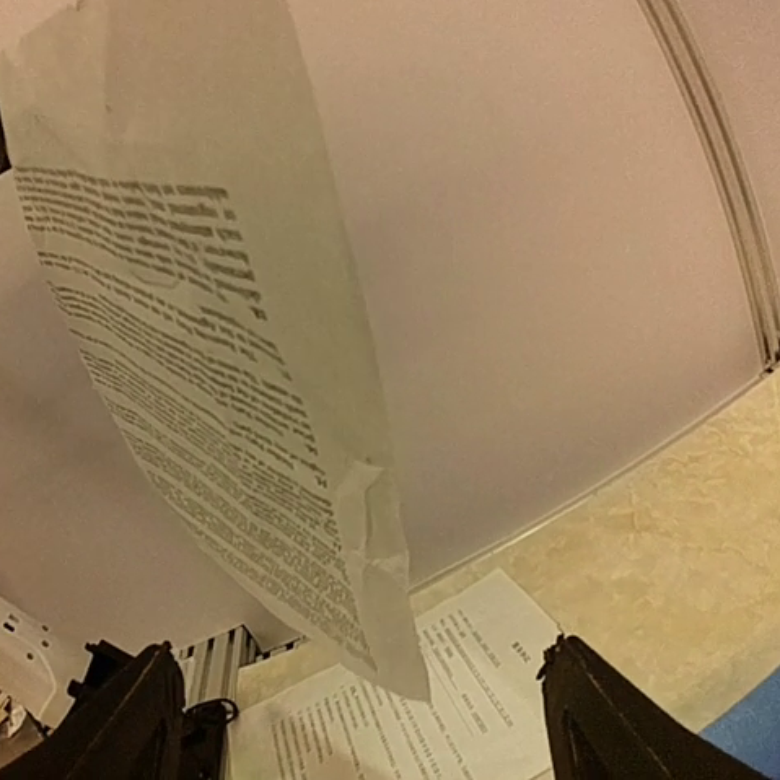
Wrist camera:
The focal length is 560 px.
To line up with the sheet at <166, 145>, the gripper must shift left.
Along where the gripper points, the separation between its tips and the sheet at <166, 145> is 5 centimeters.
